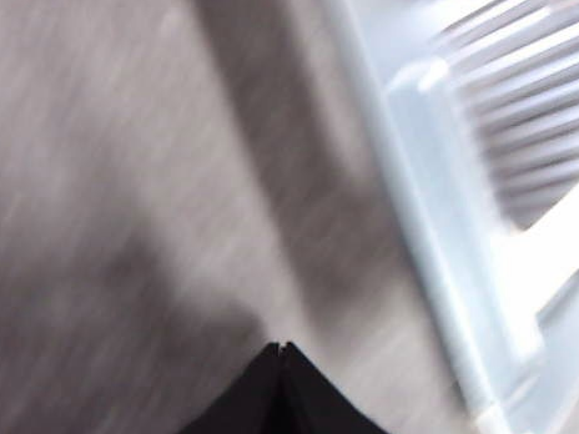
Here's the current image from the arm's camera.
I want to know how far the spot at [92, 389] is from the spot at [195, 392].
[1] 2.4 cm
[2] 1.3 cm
1
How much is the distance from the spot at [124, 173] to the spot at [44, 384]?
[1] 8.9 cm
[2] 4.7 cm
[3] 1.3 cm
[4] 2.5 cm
2
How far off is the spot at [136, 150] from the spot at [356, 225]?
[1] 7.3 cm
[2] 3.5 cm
1
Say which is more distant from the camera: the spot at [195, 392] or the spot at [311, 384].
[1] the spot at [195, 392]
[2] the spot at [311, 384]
1
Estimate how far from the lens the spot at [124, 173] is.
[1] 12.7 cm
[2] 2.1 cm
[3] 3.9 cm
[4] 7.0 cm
1
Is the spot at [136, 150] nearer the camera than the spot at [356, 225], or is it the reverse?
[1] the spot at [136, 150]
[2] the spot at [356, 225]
1
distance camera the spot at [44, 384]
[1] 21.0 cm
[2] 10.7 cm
2
